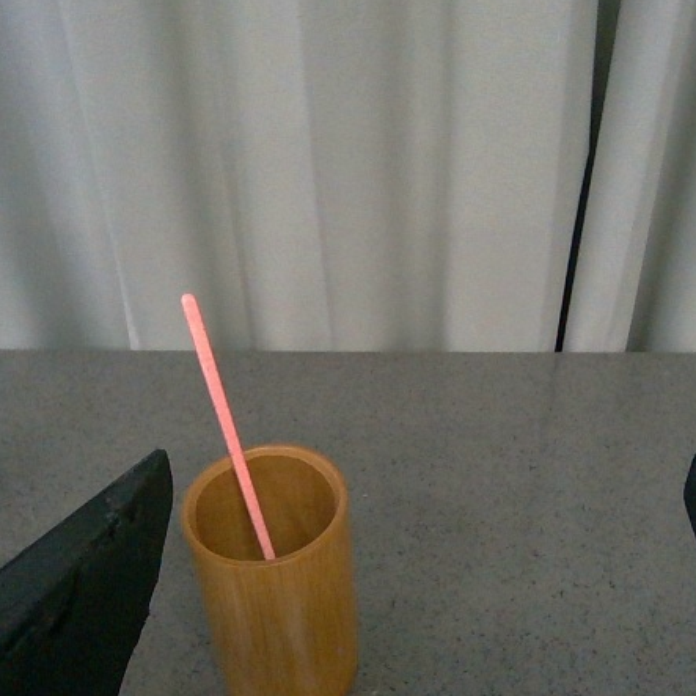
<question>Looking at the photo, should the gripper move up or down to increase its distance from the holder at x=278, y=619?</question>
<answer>up</answer>
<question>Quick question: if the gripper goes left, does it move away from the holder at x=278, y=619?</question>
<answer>nope</answer>
